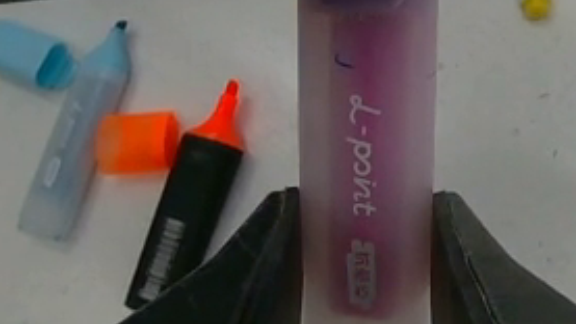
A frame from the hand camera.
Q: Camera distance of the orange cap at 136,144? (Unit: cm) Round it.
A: Approx. 34 centimetres.
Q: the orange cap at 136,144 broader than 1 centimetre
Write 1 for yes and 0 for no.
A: 1
